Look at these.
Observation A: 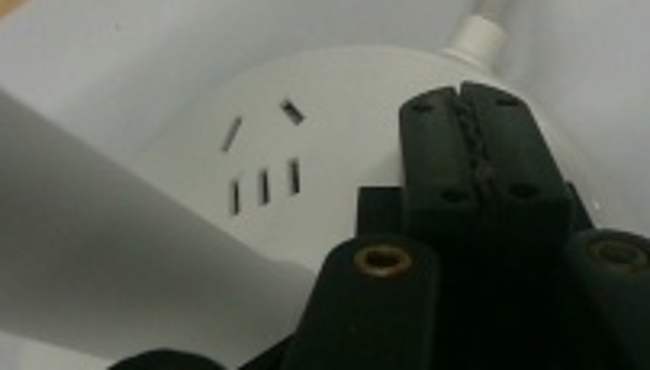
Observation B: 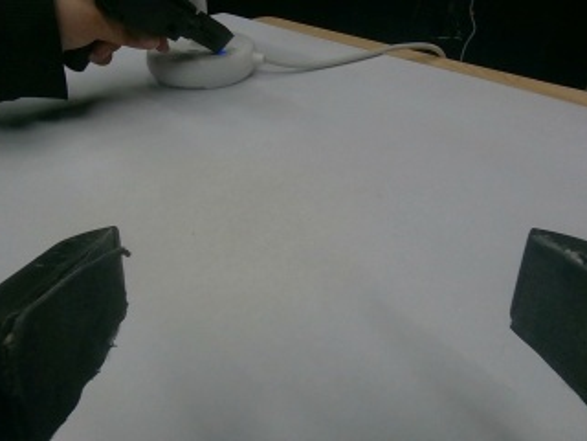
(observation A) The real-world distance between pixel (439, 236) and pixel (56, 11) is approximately 21.3 cm.
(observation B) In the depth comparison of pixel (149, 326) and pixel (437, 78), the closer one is pixel (149, 326).
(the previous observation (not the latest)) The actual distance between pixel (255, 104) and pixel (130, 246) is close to 6.2 cm.
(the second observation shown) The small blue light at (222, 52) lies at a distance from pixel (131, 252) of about 25.7 cm.
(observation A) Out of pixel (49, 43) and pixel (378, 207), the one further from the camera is pixel (49, 43).
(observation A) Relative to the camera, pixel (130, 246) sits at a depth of 8.4 cm.
